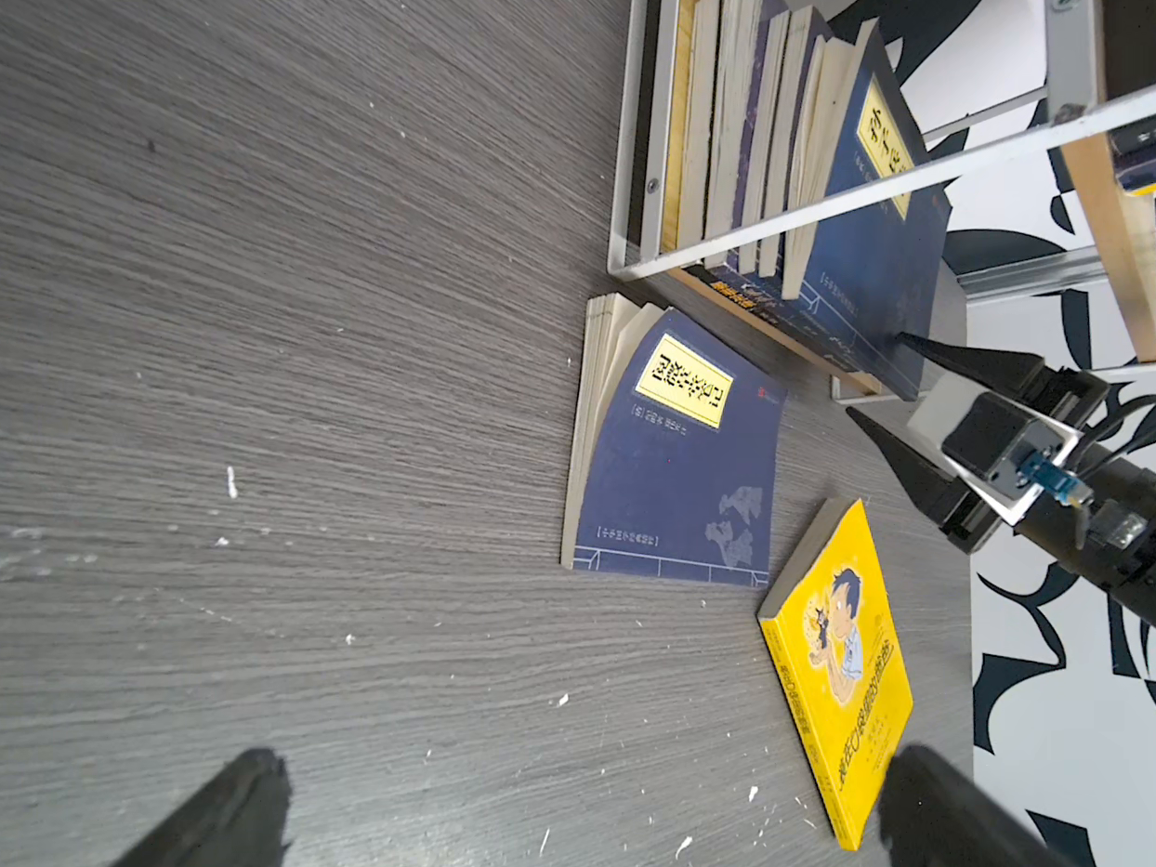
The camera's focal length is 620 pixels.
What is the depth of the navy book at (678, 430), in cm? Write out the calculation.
Actual size ≈ 13.2 cm
Opposite edges: (664, 577), (690, 320)
Size in the image = sqrt((690 - 664)^2 + (577 - 320)^2) = 258 px
Depth = focal length * actual size / size in the image = 620 * 13.2 / 258 = 31.7 cm
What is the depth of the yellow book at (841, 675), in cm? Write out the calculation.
Actual size ≈ 22.0 cm
Opposite edges: (804, 535), (875, 801)
Size in the image = sqrt((875 - 804)^2 + (801 - 535)^2) = 275 px
Depth = focal length * actual size / size in the image = 620 * 22.0 / 275 = 49.6 cm
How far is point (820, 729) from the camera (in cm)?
44.9
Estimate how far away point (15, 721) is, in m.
0.165
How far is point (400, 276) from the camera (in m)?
0.252
